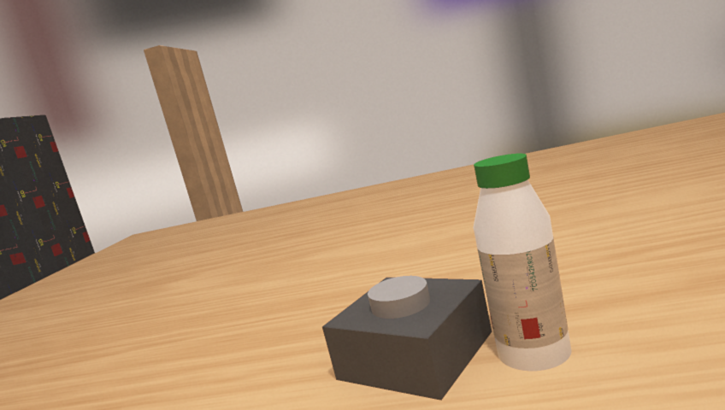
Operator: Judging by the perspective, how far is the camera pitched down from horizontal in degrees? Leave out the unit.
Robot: 11
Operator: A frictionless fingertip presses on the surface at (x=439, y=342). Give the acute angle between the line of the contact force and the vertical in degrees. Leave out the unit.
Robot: 90
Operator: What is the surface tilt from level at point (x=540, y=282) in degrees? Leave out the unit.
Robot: 90
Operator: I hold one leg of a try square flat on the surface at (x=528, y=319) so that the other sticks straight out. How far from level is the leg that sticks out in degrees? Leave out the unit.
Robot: 0
